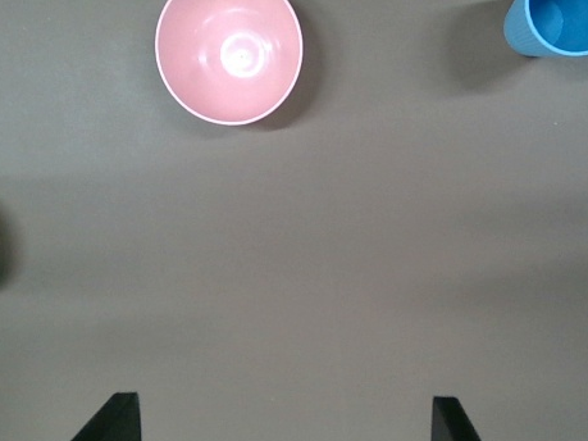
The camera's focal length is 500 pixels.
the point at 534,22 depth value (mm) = 460
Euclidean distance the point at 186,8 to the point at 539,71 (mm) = 341
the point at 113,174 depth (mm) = 546
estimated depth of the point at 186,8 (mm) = 461
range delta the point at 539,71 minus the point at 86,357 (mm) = -123
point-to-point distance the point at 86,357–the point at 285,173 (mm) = 321
